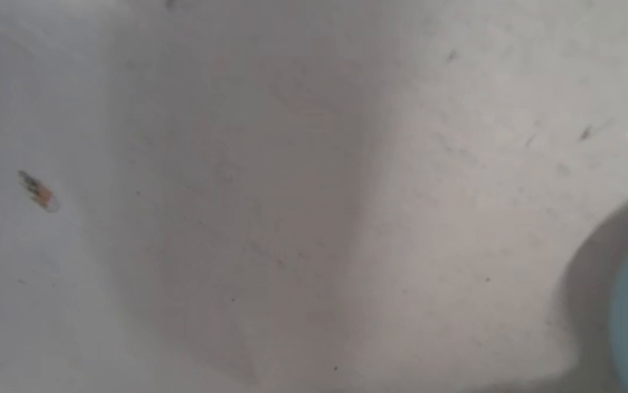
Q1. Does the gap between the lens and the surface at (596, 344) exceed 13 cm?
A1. no

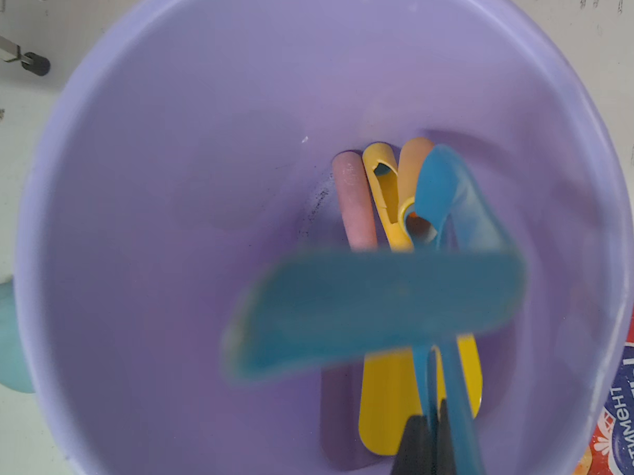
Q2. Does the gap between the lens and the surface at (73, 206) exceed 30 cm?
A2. no

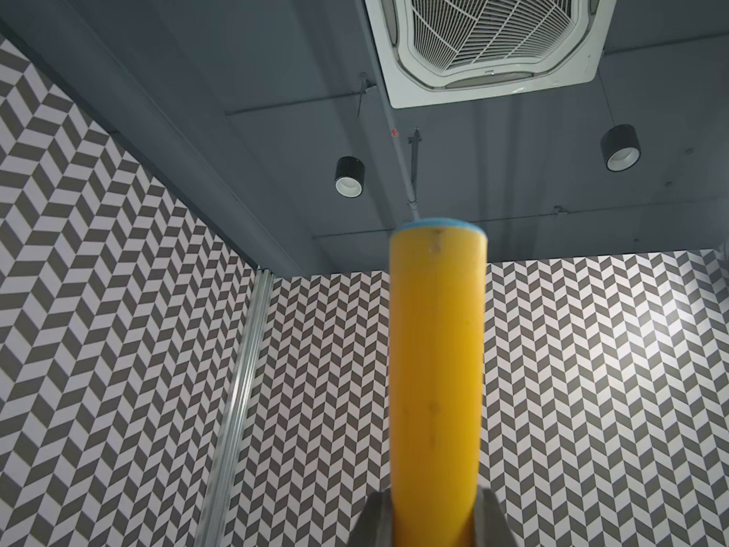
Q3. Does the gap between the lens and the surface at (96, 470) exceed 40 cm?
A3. yes

